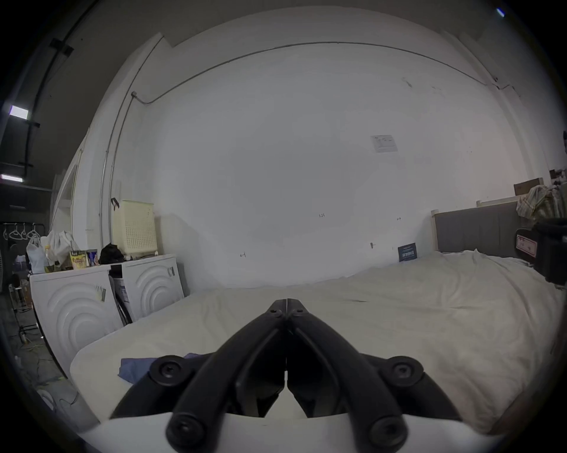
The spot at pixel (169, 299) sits 103.0 centimetres from the camera.
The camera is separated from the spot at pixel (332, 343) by 6.0 centimetres.
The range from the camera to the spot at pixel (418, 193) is 107.7 centimetres.
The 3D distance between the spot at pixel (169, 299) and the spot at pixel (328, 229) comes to 132.8 centimetres.
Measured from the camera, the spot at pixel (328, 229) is 118.3 centimetres away.
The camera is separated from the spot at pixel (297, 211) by 122.0 centimetres.
